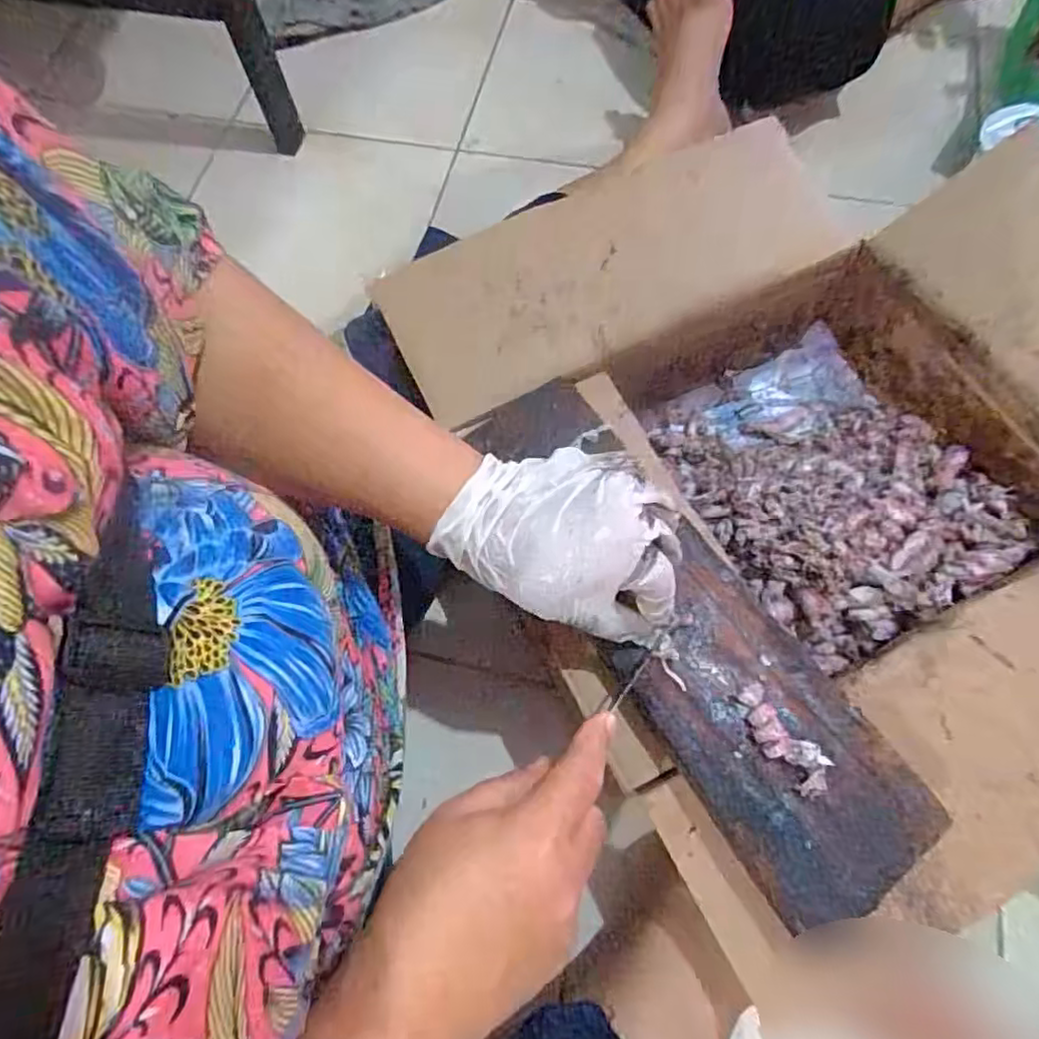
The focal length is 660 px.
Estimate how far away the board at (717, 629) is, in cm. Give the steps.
Opposite edges: (513, 400), (885, 896)
True span ~ 37.1 cm
Apparent span = sqrt((885 - 513)**2 + (896 - 400)**2) = 620 px
Distance = focal length * true span / apparent span = 660 * 37.1 / 620 = 39.5 cm
